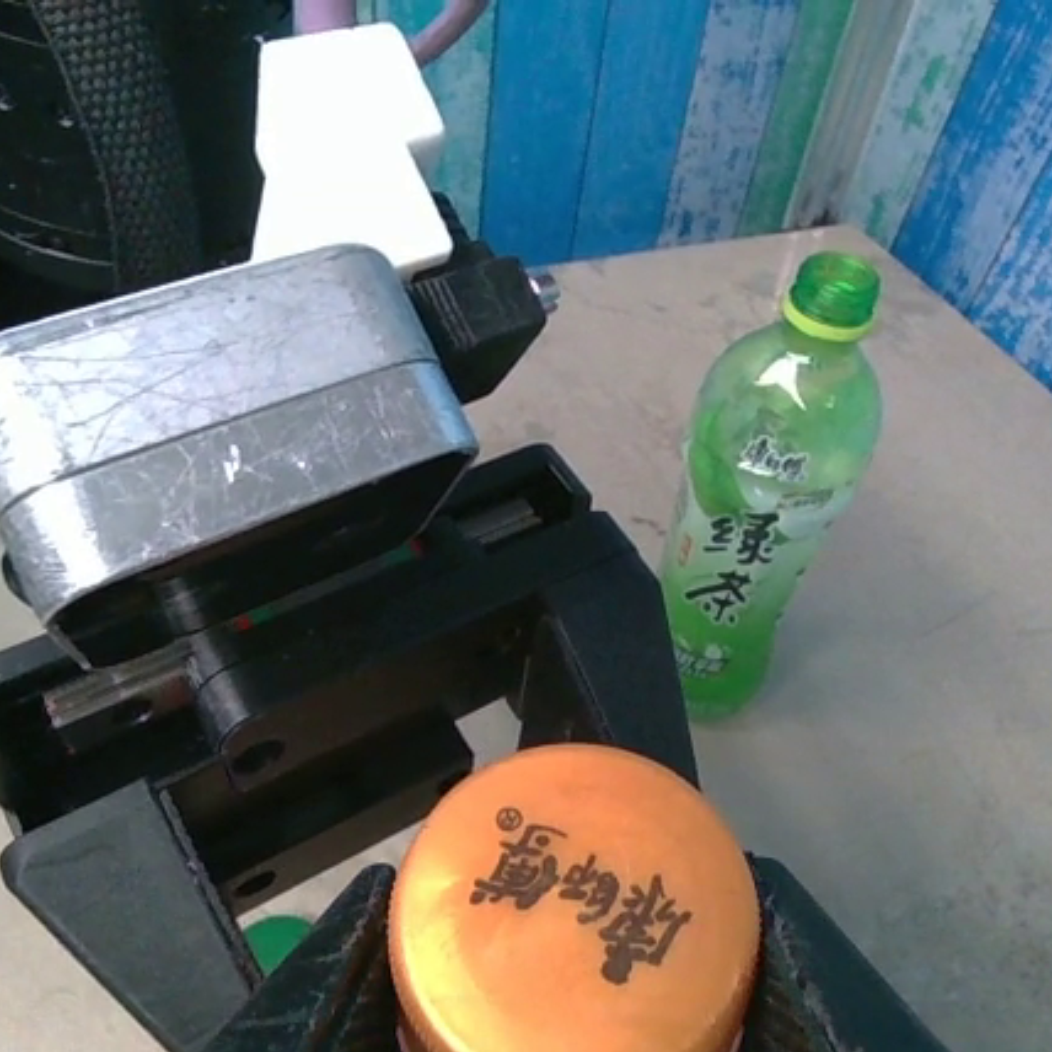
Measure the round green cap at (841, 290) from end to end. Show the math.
Actual span ≈ 2.6 cm
Endpoints: (795, 279), (876, 299)
Apparent span = √((876 - 795)² + (299 - 279)²) = 83 px
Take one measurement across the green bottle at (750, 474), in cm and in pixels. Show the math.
Actual span ≈ 6.1 cm
Endpoints: (687, 443), (838, 517)
Apparent span = √((838 - 687)² + (517 - 443)²) = 168 px
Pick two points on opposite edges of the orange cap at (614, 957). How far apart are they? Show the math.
Actual span ≈ 2.8 cm
Endpoints: (388, 948), (754, 964)
Apparent span = √((754 - 388)² + (964 - 948)²) = 366 px
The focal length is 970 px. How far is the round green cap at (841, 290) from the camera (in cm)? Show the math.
Depth = focal length · actual span / apparent span = 970 · 2.6 / 83 = 30.4 cm
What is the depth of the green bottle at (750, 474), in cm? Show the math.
Depth = focal length · actual span / apparent span = 970 · 6.1 / 168 = 35.2 cm
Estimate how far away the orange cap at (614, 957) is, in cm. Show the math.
Depth = focal length · actual span / apparent span = 970 · 2.8 / 366 = 7.4 cm
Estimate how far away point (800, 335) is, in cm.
31.3
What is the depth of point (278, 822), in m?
0.166
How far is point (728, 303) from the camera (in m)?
0.693
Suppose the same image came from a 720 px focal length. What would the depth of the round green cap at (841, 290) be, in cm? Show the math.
Depth = focal length · actual span / apparent span = 720 · 2.6 / 83 = 22.6 cm
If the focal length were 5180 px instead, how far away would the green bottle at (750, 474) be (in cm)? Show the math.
Depth = focal length · actual span / apparent span = 5180 · 6.1 / 168 = 188.1 cm
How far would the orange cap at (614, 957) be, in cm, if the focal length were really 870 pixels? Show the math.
Depth = focal length · actual span / apparent span = 870 · 2.8 / 366 = 6.7 cm
